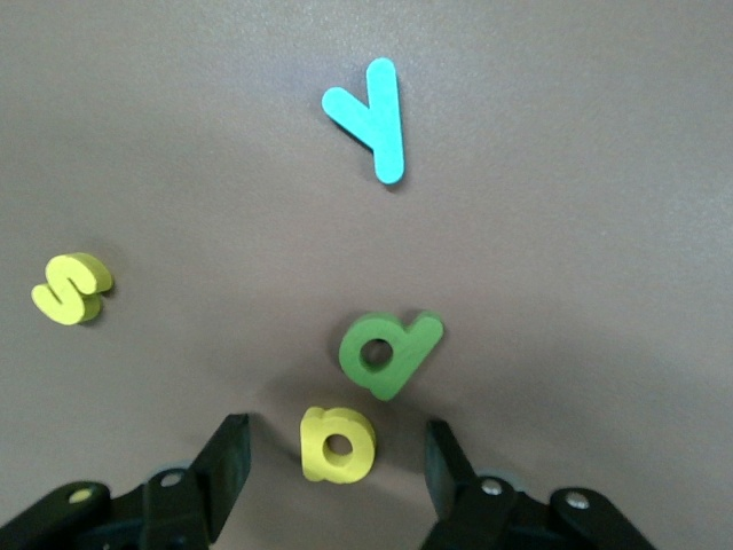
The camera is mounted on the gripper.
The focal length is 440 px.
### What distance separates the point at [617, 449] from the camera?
It's roughly 0.144 m from the lens.

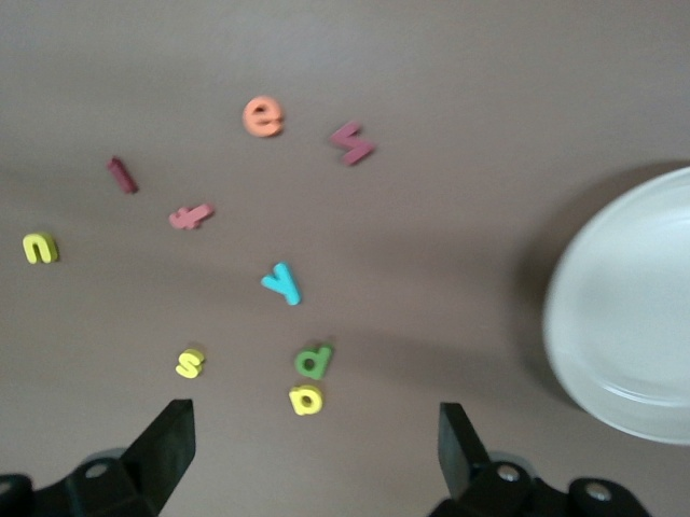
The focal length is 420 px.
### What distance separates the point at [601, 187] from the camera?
It's roughly 0.282 m from the lens.

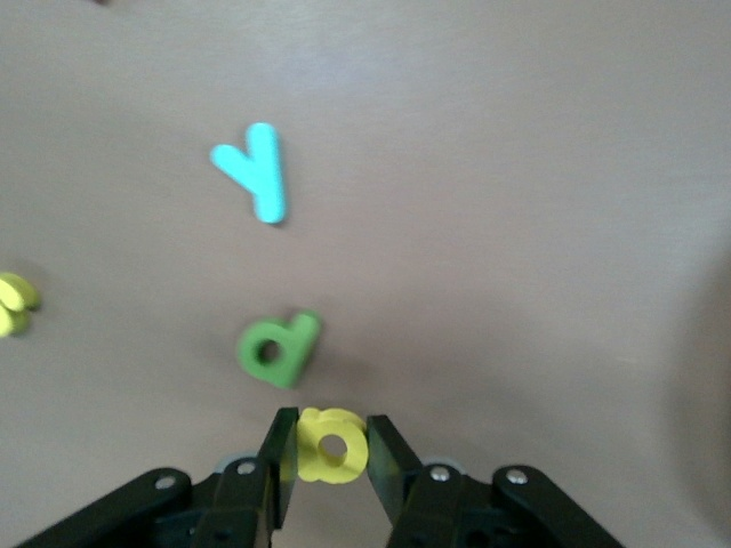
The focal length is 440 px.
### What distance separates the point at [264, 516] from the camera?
It's roughly 0.101 m from the lens.

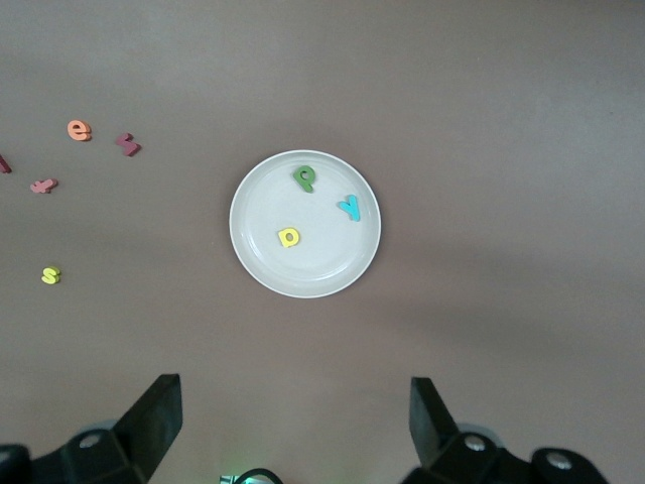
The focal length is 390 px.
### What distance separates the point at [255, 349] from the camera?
It's roughly 0.592 m from the lens.

